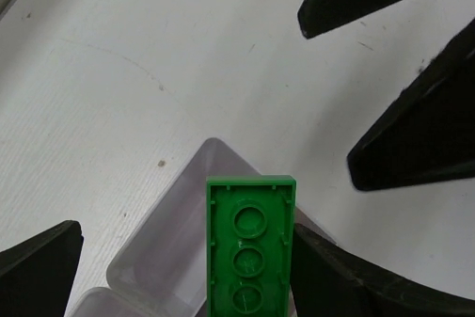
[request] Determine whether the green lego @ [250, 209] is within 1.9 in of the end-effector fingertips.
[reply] Yes
